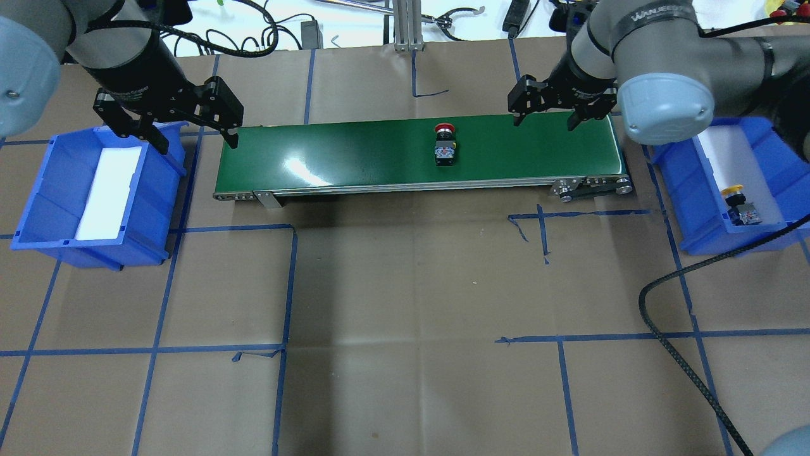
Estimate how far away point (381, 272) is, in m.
0.843
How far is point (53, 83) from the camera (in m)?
0.300
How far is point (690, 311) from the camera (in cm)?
78.4
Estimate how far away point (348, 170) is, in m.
0.864
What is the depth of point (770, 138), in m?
0.835
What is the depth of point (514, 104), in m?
0.650
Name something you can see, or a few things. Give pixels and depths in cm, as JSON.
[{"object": "yellow push button", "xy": [741, 213], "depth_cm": 79.6}, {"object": "black power adapter", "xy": [311, 33], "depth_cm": 120.9}, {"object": "aluminium frame post", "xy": [407, 14], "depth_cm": 97.4}]
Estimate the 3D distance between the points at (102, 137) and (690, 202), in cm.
119.1
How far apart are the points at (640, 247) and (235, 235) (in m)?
0.791
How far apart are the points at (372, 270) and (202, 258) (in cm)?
34.1
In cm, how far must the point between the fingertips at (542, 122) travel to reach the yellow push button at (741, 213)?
41.6
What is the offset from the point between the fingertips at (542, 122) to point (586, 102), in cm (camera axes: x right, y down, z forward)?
2.1, 0.3, -12.4
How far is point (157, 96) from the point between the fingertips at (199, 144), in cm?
13.0
